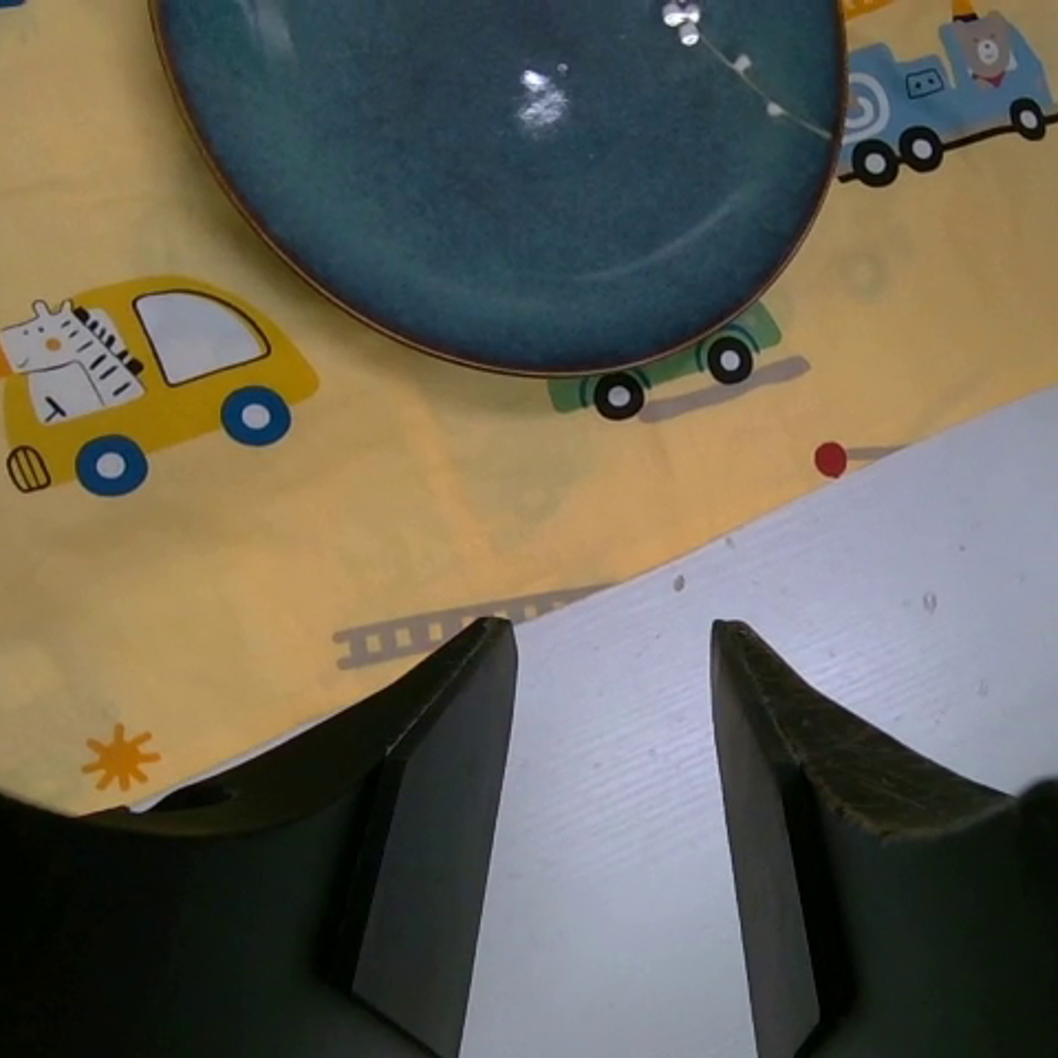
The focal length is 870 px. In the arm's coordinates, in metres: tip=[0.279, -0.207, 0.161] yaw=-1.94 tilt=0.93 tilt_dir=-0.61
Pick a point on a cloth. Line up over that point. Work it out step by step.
Cloth: at (221, 505)
Where the gripper would land: (491, 593)
Gap right in the picture ≈ -0.083 m
Gap up in the picture ≈ 0.029 m
Picture right, in the arm's axes = (cos(yaw), sin(yaw)) = (cos(-1.94), sin(-1.94)) = (-0.361, -0.933)
Picture up, in the arm's axes = (-sin(yaw), cos(yaw)) = (0.933, -0.361)
Move = gap right × picture right + gap up × picture up = -0.083 × (-0.361, -0.933) + 0.029 × (0.933, -0.361) = (0.057, 0.067) m
Goal = tip + move = (0.279, -0.207) + (0.057, 0.067) = (0.336, -0.140) m
Length of the move = √(0.057² + 0.067²) = 0.088 m
Already lined up (within 0.02 m)? 0.088 ≥ 0.02, so no
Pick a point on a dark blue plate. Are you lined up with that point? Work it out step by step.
Dark blue plate: at (530, 186)
Where the gripper would land: (491, 593)
Gap right in the picture ≈ 0.011 m
Gap up in the picture ≈ 0.134 m
Picture right, in the arm's axes = (cos(yaw), sin(yaw)) = (cos(-1.94), sin(-1.94)) = (-0.361, -0.933)
Picture up, in the arm's axes = (-sin(yaw), cos(yaw)) = (0.933, -0.361)
Move = gap right × picture right + gap up × picture up = 0.011 × (-0.361, -0.933) + 0.134 × (0.933, -0.361) = (0.121, -0.059) m
Goal = tip + move = (0.279, -0.207) + (0.121, -0.059) = (0.400, -0.266) m
Length of the move = √(0.121² + (-0.059)²) = 0.135 m
Lined up (within 0.02 m)? 0.135 ≥ 0.02, so no
